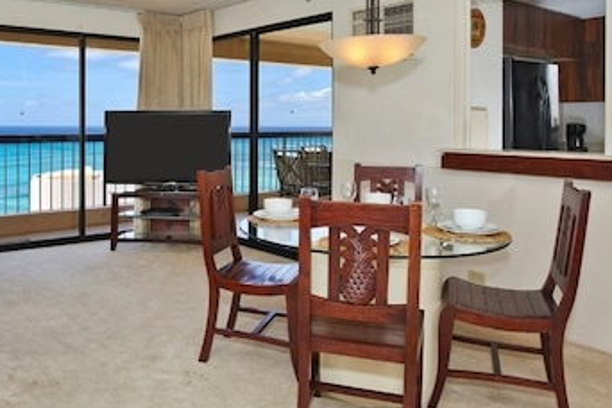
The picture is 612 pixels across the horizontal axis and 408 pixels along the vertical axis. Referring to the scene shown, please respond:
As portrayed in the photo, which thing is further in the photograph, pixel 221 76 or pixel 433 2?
pixel 221 76

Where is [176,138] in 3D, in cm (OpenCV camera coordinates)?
(-127, -63, 546)

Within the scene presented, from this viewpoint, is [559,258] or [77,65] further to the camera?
[77,65]

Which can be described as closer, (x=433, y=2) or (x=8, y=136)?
(x=433, y=2)

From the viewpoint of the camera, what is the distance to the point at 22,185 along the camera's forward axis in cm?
613

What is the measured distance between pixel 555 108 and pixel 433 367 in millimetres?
3810

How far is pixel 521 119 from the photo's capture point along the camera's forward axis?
5178 mm

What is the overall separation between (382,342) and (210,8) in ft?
15.4

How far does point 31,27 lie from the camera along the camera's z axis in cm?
511

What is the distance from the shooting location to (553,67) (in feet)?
18.6

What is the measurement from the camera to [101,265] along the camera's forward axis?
4.78 m

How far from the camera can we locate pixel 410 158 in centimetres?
443

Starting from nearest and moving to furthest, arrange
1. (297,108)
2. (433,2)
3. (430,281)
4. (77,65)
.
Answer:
(430,281) → (433,2) → (77,65) → (297,108)

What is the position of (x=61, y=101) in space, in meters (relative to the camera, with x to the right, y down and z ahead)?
(-2.77, -1.16, 6.13)

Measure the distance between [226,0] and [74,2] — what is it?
1.54 metres

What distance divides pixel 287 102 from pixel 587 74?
2998 mm

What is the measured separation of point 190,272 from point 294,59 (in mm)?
3758

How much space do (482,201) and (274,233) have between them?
6.21 feet

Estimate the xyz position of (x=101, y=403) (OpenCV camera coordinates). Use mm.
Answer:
(-898, 870, 2488)

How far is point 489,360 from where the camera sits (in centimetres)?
326

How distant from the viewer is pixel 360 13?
461 centimetres

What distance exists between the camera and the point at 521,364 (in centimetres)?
326

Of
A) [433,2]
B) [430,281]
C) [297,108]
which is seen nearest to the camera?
[430,281]
